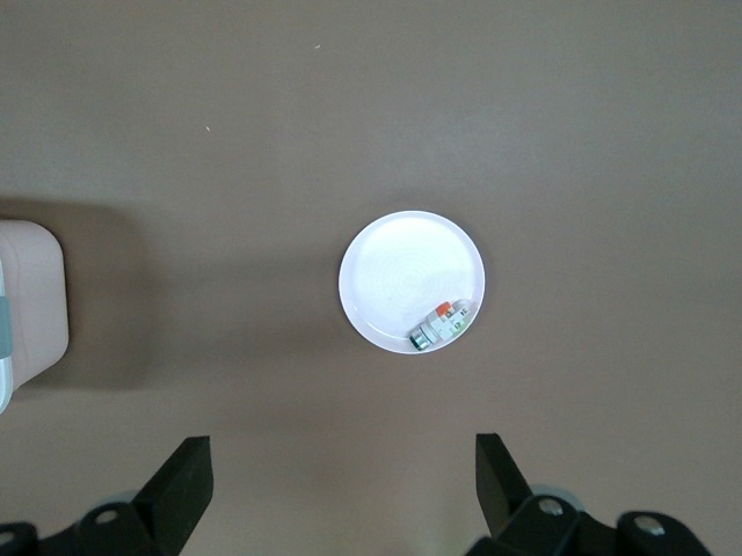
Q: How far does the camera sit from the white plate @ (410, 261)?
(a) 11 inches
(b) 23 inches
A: (b) 23 inches
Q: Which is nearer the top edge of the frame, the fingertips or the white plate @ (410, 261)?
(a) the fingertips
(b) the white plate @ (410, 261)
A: (b) the white plate @ (410, 261)
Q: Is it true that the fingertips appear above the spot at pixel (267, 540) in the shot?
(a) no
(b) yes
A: (b) yes
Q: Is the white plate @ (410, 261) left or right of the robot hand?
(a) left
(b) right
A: (b) right
